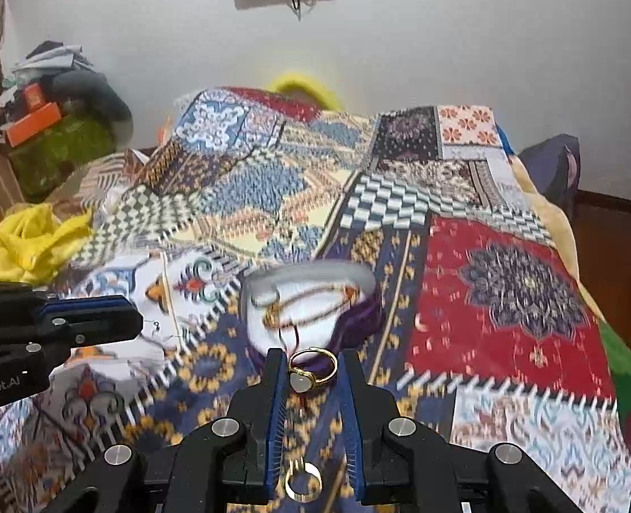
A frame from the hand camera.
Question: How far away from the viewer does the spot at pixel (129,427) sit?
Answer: 6.9 inches

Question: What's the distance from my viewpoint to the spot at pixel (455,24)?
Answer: 41.2 inches

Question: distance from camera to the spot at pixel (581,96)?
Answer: 41.7 inches

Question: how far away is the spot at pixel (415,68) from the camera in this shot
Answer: 47.4 inches

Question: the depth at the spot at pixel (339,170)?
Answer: 16.7 inches

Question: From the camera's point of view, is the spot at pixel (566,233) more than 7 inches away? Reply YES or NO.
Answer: YES

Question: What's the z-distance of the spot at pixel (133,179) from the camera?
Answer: 29.8 inches

